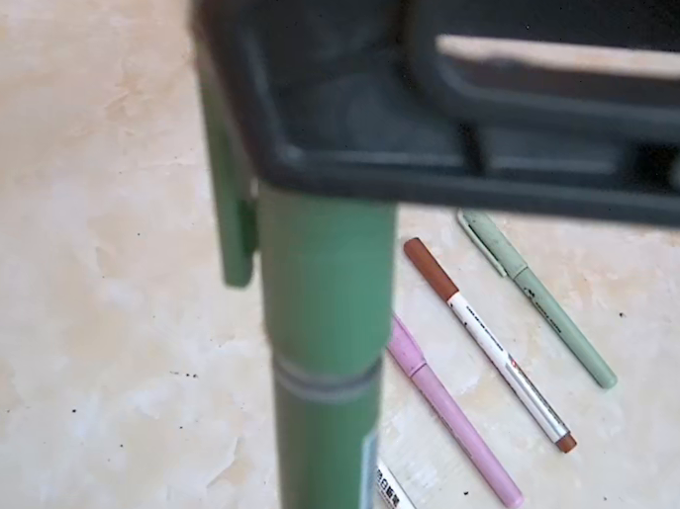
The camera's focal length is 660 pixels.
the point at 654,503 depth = 38.5 cm
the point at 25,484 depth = 31.5 cm
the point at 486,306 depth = 42.2 cm
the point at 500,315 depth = 42.1 cm
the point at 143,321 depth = 36.6 cm
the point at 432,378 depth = 38.1 cm
